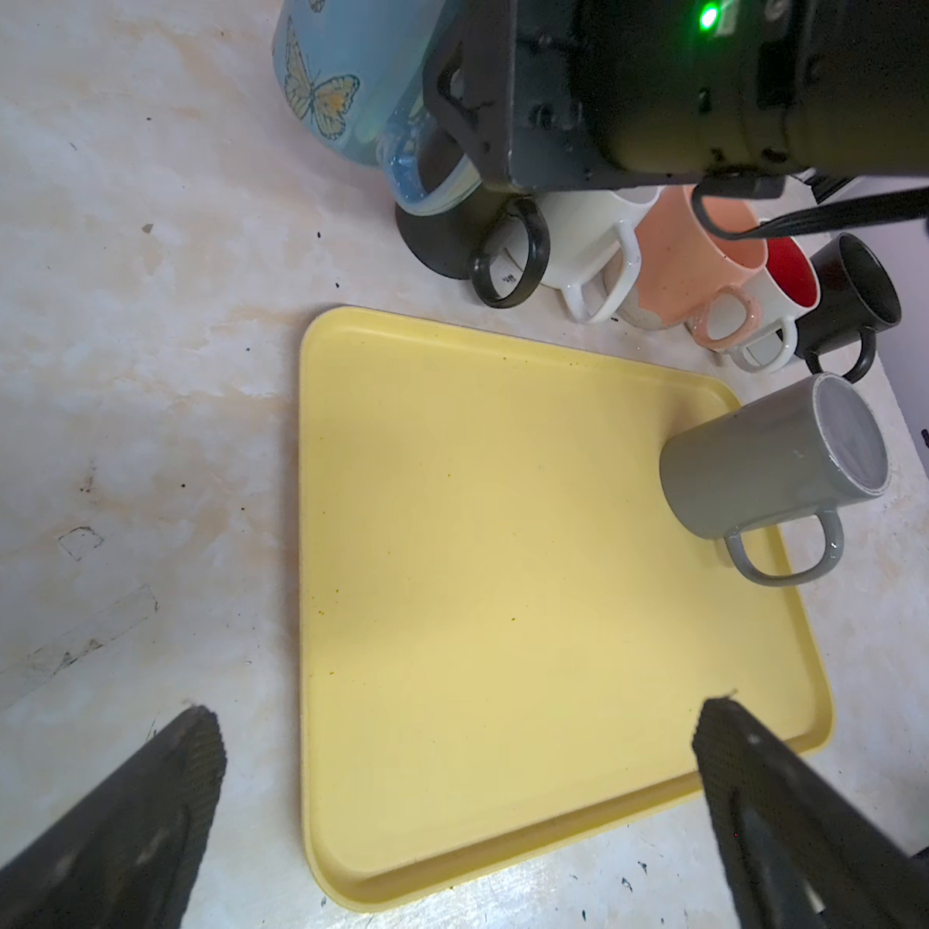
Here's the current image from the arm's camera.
<question>First claim: the matte black ceramic mug seen at (450, 240) is closer to the camera than the blue butterfly mug seen at (347, 46). Second claim: the blue butterfly mug seen at (347, 46) is closer to the camera than the matte black ceramic mug seen at (450, 240). Which should be rejected, the second claim or the first claim?</question>
<answer>the first claim</answer>
<question>When handing tools across in bottom-to-top image order, which of the matte black ceramic mug seen at (450, 240) or the blue butterfly mug seen at (347, 46) passes over first?</question>
<answer>the matte black ceramic mug</answer>
<question>Dragging both straight at the camera, does the matte black ceramic mug seen at (450, 240) reach it before the blue butterfly mug seen at (347, 46)?</question>
<answer>no</answer>
